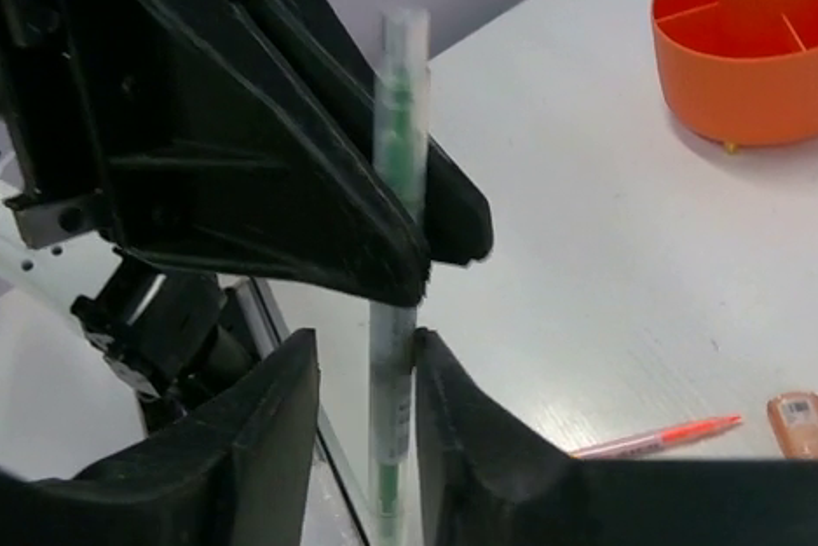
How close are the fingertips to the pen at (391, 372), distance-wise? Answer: 0.8 cm in a straight line.
